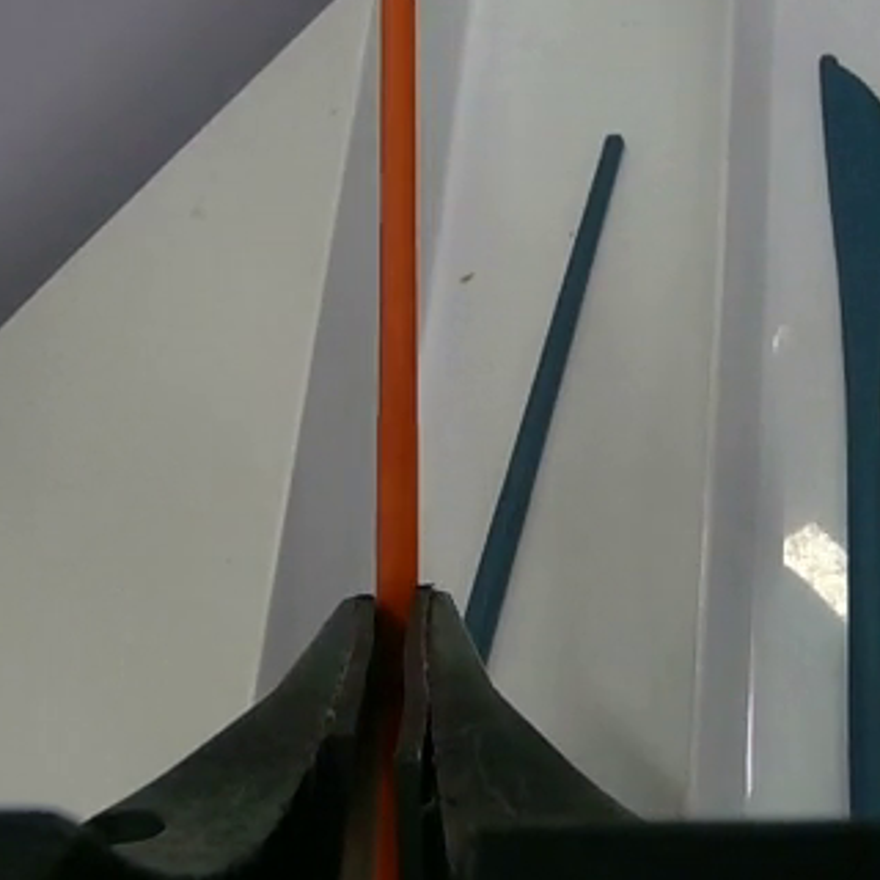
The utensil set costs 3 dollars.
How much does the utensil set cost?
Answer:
The utensil set costs 3 dollars.
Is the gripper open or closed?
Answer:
Closed on an object
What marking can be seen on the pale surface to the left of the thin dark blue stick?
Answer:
There is a small brownish speck on it.
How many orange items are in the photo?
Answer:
There is one orange item.
Do we move right or left to line up with the thin navy handle at (543, 400)?
Answer:
Right
